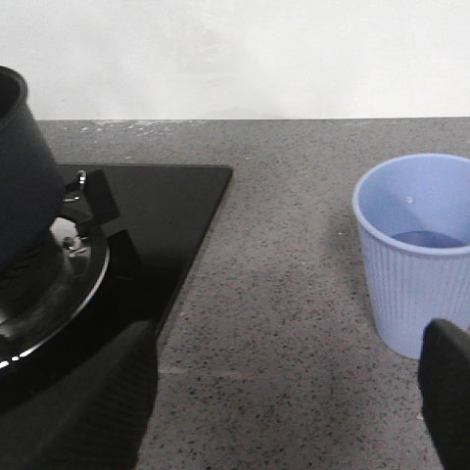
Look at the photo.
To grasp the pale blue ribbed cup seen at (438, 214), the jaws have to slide right.
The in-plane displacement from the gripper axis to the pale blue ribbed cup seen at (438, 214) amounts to 8.3 centimeters right and 2.3 centimeters down.
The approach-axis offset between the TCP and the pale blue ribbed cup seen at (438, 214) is 16.9 centimeters.
